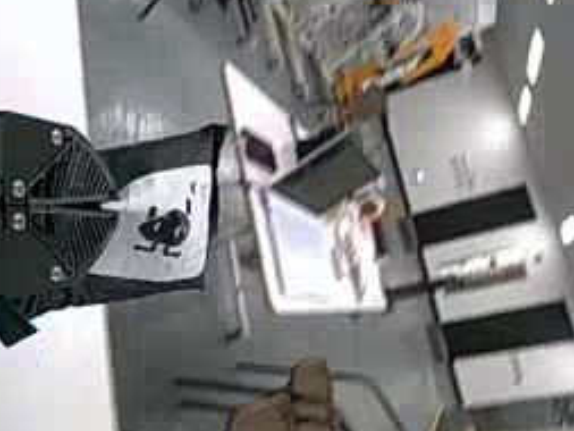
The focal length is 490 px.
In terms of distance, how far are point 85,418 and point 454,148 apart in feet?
25.824

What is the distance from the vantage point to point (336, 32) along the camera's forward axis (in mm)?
5125

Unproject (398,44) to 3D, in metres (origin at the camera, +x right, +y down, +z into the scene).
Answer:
(1.113, -1.730, 4.952)

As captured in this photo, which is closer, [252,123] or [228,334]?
[252,123]

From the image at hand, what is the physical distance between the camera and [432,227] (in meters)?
7.857

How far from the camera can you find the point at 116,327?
1.599m

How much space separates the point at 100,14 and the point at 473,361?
7.371m

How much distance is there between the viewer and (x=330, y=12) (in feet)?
16.048

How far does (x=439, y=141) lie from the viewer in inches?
305.02

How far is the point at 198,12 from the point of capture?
9.689 feet

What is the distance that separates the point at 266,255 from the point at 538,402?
7742 millimetres

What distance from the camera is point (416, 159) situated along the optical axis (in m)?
7.855

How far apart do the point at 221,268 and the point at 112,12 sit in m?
1.241

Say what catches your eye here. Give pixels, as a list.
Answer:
- black pouch (153, 223)

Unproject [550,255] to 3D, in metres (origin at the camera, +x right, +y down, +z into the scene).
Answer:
(3.868, 0.583, 7.385)

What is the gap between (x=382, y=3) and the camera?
13.445 feet

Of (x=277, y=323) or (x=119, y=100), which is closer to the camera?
(x=119, y=100)
